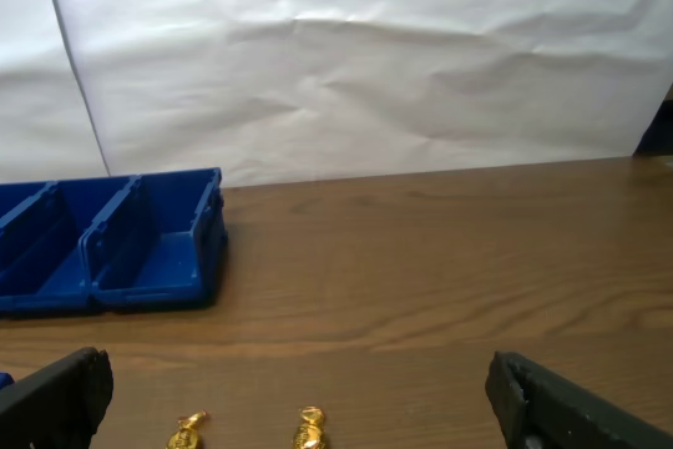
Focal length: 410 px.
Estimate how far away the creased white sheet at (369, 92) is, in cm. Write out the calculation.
Real size ≈ 79.4 cm
Endpoints: (87, 92), (664, 92)
Apparent size = 664 − 87 = 577 px
Depth = focal length × real size / apparent size = 410 × 79.4 / 577 = 56.4 cm
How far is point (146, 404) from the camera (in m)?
0.293
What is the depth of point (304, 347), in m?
0.333
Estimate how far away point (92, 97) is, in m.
0.537
